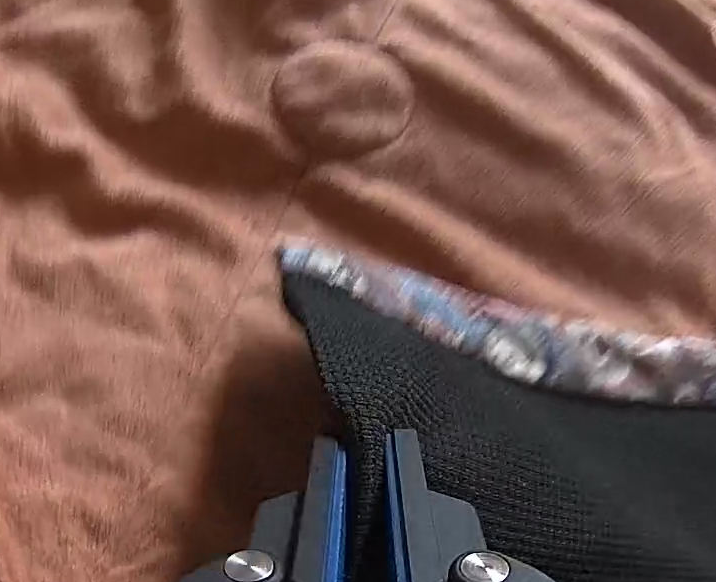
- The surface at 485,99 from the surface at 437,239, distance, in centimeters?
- 6.6 centimeters
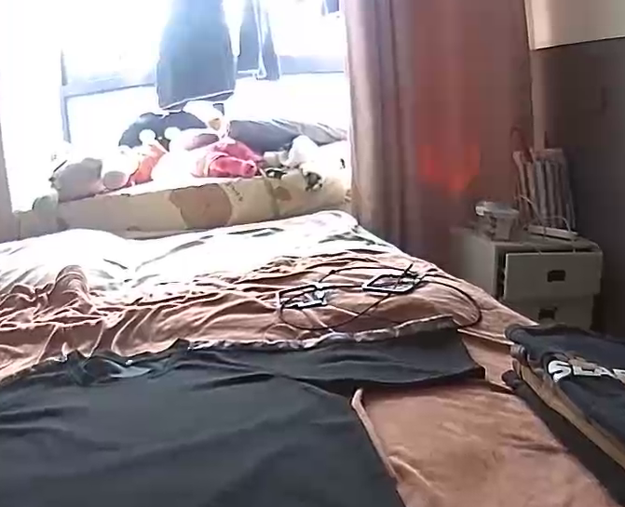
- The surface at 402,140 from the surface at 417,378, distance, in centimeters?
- 130.1 centimeters
